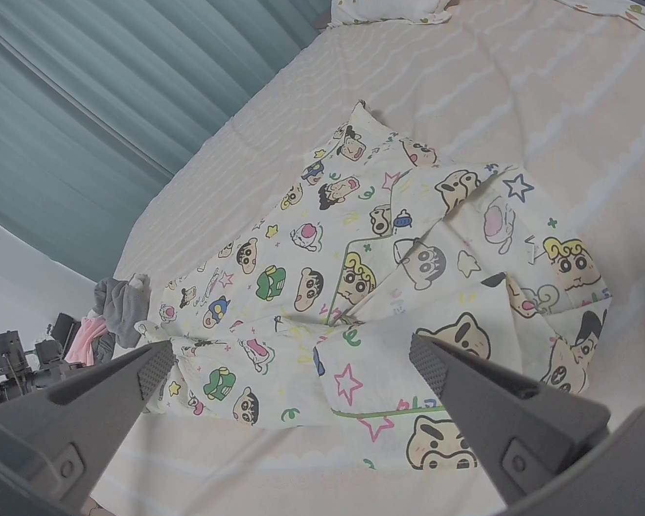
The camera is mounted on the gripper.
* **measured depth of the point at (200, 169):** 905mm.
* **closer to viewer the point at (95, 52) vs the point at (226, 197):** The point at (226, 197).
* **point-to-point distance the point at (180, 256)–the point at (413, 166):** 575mm.
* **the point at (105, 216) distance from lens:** 1518mm.
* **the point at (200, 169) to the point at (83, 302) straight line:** 2169mm.
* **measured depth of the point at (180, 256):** 587mm.
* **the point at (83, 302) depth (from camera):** 1804mm.
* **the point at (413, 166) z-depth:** 256mm.
